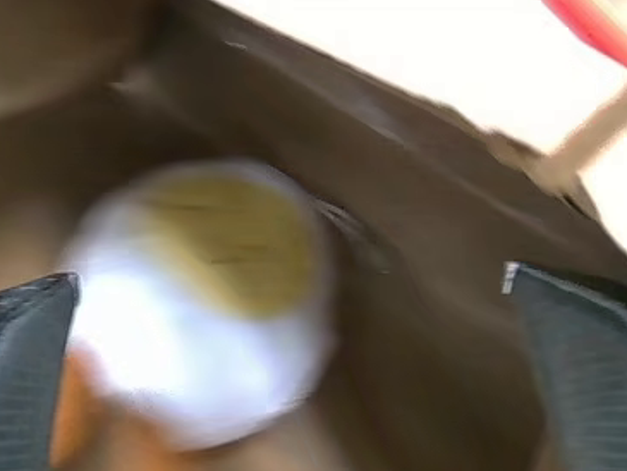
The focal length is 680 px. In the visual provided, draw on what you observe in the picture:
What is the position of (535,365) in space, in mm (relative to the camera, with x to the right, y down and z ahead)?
(31, 18, 99)

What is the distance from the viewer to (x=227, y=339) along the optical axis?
0.163m

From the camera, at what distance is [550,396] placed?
0.312 feet

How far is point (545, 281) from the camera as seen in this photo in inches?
3.61

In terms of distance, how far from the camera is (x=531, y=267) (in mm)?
96

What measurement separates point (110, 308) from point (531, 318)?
89 millimetres

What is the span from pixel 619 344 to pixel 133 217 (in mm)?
114

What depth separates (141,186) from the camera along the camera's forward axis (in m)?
0.168

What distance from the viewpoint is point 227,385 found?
0.159 metres

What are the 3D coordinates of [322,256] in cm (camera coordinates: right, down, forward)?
(0.2, 0.6, 17.5)

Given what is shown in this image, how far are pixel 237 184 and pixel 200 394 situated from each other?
53 mm

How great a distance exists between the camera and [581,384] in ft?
0.281

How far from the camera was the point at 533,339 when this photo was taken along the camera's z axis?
97 millimetres

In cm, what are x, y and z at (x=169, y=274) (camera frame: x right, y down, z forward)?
(-3.4, 0.9, 15.7)

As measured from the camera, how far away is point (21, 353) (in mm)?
74
